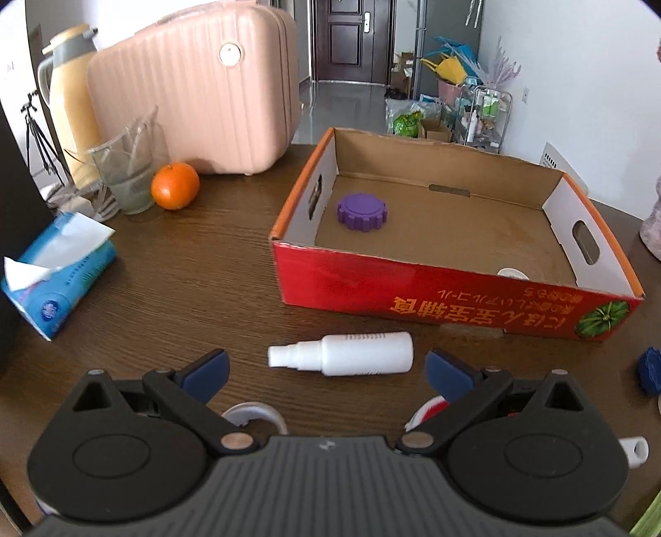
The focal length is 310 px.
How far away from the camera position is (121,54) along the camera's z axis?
0.251 metres

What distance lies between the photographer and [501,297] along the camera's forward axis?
0.195 m

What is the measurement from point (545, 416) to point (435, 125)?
2330 mm

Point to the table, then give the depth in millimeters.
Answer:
(198, 269), 284 millimeters

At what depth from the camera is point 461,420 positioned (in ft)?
0.216

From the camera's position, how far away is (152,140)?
1.124 feet

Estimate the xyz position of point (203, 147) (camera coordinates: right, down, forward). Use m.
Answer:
(-0.165, -0.169, 0.360)

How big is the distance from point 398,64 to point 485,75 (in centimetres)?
225.9

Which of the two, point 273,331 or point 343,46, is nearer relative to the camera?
point 273,331

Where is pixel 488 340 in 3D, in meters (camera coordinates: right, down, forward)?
(0.131, 0.054, 0.227)

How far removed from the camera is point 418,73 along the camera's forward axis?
2.258 metres

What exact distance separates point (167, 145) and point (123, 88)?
11.2cm

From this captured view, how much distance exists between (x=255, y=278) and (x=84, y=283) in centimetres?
19.2

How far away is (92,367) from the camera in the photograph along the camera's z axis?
0.668ft

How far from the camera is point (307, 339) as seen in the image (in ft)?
0.762

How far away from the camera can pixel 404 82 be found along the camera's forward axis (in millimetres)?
3083

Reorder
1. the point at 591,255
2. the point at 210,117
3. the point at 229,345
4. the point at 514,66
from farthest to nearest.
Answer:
1. the point at 514,66
2. the point at 210,117
3. the point at 591,255
4. the point at 229,345

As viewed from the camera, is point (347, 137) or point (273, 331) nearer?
point (273, 331)
